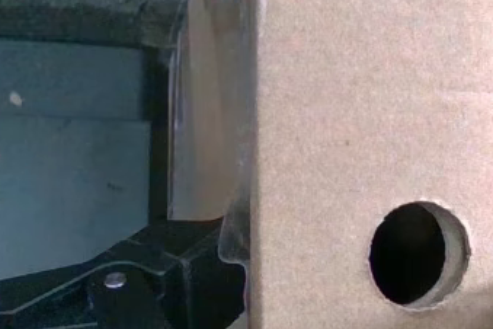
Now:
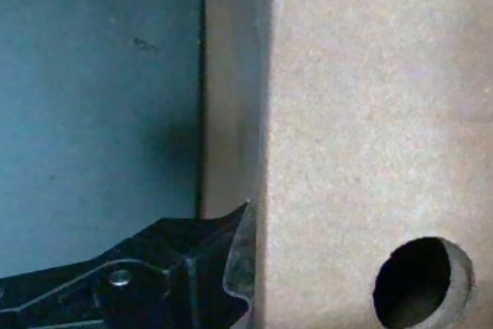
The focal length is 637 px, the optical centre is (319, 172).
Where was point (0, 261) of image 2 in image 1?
hidden
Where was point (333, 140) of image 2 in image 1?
moved
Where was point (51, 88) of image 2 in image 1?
[54, 215]
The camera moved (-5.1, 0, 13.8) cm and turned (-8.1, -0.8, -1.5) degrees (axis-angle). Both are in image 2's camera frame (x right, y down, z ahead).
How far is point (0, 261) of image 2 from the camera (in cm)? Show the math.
In image 1: hidden, so can't triangulate
Estimated depth ≈ 23.4 cm
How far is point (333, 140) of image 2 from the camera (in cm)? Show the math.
In image 1: it moved, so can't triangulate
Estimated depth ≈ 10.7 cm
